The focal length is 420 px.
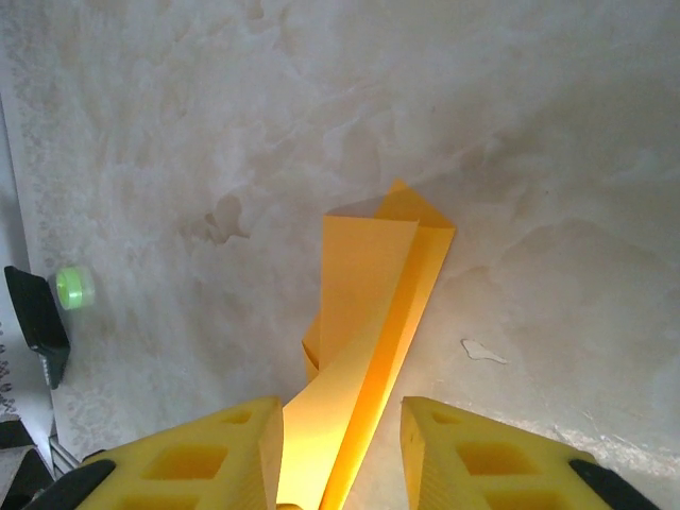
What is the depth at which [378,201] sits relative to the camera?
0.557 feet

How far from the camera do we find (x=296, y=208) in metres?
0.20

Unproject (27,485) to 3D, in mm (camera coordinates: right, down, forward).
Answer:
(-107, 77, 141)

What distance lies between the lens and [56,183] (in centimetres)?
46.0

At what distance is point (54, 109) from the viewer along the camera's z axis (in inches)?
17.00

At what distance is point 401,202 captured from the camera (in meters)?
0.16

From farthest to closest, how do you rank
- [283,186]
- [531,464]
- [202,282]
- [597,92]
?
[202,282] → [283,186] → [597,92] → [531,464]

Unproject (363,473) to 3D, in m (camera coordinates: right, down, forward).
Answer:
(0.011, 0.101, 0.196)

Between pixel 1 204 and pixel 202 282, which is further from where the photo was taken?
pixel 1 204

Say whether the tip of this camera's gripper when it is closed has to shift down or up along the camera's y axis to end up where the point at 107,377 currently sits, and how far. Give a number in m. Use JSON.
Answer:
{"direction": "down", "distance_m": 0.087}

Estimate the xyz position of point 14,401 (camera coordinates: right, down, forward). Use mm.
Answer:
(-488, 212, 619)

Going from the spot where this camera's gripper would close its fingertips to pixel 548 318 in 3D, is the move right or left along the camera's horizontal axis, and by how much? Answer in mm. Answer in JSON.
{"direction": "right", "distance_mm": 65}

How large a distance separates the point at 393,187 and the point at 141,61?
23.3 centimetres

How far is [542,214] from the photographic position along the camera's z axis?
0.423 feet

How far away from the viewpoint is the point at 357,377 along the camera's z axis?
0.540 ft

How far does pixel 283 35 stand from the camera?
0.19m

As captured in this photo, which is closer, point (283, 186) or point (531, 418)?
point (531, 418)

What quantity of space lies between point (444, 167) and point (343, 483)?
0.15 meters

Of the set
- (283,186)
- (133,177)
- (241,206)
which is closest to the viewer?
(283,186)

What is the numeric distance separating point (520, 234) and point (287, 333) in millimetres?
130

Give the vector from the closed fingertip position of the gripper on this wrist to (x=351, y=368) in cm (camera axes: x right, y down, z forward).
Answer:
(0.4, 0.8, 7.3)

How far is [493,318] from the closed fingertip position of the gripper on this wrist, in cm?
7.4

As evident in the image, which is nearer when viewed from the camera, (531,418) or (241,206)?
(531,418)

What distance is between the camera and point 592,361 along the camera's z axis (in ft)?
0.41

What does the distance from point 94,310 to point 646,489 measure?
46.2 centimetres

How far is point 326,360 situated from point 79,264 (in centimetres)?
36.8

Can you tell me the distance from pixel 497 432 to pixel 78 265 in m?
0.48
